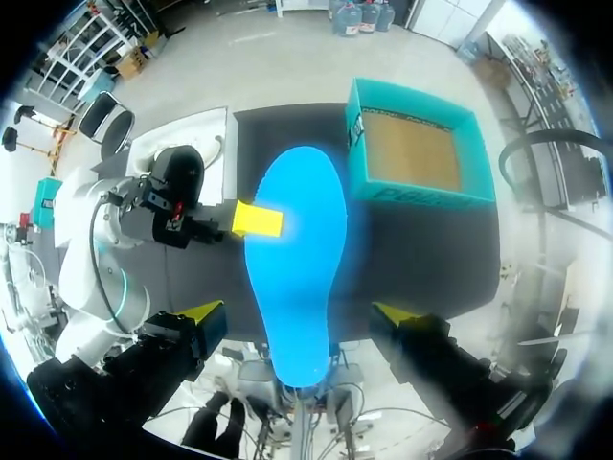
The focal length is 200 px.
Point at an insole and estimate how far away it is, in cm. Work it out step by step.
Pixel: (298, 260)
Edge pixels: (245, 259), (336, 271)
Span in the image = sqrt((336 - 245)**2 + (271 - 259)**2) = 92 px
Real span ~ 8.0 cm
Depth = focal length * real span / span in the image = 200 * 8.0 / 92 = 17.4 cm
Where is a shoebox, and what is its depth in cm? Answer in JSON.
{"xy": [417, 144], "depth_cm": 50.8}
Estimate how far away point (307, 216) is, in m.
0.175
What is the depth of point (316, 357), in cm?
17.9
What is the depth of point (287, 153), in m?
0.191
